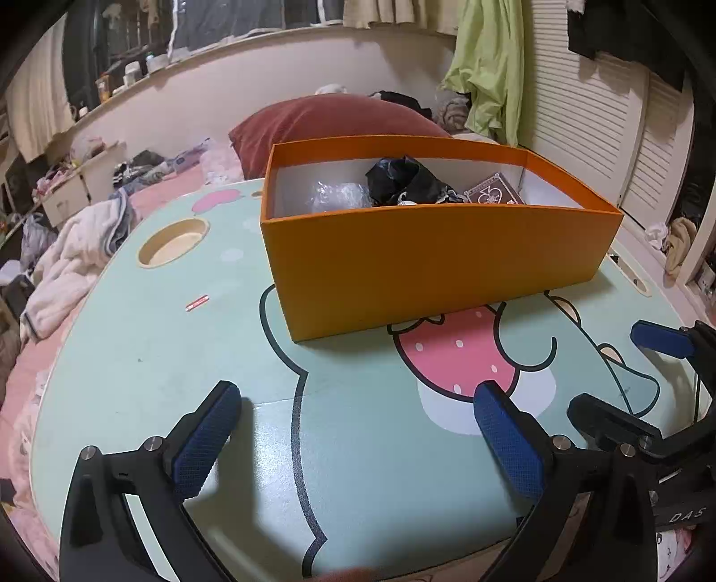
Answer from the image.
**Question:** From where this photo was taken, how far away is the brown carton seen at x=494, y=194? In mm, please. Tell me briefly.
**Answer:** 210 millimetres, roughly.

**Question:** So how much further back is the mint-green table seen at x=157, y=357 than pixel x=268, y=468, then? In mm, please. Tell me briefly.
**Answer:** Approximately 39 millimetres.

**Question:** Compute the norm of the vector from pixel x=333, y=319 to the brown carton seen at x=494, y=194. In mm, please. Tell me briefly.
**Answer:** Roughly 185 millimetres.

**Question:** I'd like the distance from the camera to pixel x=219, y=335. In mm, please. Tell me briefly.
**Answer:** About 147 millimetres from the camera.

**Question:** Tell me: pixel x=474, y=100 or pixel x=379, y=384, which is nearer the camera? Tell me briefly.
**Answer:** pixel x=379, y=384

**Question:** What distance is there between pixel x=127, y=343 and the mint-green table seen at x=157, y=357? In mm, please. Answer in a sentence.
**Answer:** I'd say 39 millimetres.

**Question:** Would you say pixel x=127, y=343 or pixel x=232, y=254 is farther from the camera? Answer in a sentence.
**Answer:** It would be pixel x=232, y=254.

